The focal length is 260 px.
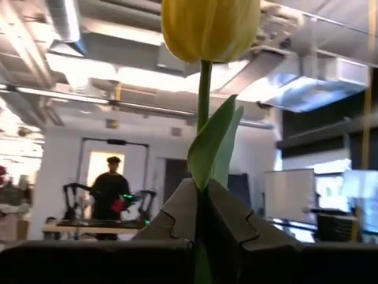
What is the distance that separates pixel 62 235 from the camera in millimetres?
2606

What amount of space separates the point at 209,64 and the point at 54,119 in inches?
192.99

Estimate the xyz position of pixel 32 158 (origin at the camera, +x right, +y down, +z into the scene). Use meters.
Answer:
(-2.664, 0.274, 4.177)

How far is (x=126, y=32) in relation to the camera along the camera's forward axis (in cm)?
283.9

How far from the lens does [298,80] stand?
125.75 inches

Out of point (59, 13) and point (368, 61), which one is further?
point (368, 61)

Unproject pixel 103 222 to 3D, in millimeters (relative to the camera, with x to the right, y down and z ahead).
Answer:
(-937, 884, 2737)

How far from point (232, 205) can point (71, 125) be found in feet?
15.853

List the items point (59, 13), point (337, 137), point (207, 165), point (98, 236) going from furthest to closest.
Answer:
point (337, 137), point (98, 236), point (59, 13), point (207, 165)

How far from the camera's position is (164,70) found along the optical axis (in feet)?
9.556

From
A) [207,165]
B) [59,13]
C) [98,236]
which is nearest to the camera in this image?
[207,165]

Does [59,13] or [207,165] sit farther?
[59,13]

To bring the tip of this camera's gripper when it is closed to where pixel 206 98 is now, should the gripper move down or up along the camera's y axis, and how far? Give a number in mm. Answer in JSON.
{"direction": "up", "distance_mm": 39}

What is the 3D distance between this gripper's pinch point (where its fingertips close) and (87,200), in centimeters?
309.2

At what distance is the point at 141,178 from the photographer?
3476 mm

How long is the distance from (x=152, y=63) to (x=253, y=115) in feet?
7.953

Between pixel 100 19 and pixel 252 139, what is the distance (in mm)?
3113

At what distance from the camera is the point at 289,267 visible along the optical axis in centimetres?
3.9

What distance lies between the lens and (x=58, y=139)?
4343mm

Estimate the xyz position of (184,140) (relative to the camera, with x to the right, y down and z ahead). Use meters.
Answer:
(-0.103, -0.021, 4.838)

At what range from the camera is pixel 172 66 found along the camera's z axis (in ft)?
9.423

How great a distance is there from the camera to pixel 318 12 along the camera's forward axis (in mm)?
2530

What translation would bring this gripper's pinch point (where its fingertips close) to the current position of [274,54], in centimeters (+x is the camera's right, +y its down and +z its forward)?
(89.9, -94.5, 263.9)

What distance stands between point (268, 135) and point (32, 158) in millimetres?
4156

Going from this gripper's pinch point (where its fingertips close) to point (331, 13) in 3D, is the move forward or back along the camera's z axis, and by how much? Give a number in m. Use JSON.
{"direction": "forward", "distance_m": 2.422}

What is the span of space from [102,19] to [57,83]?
155.1 cm
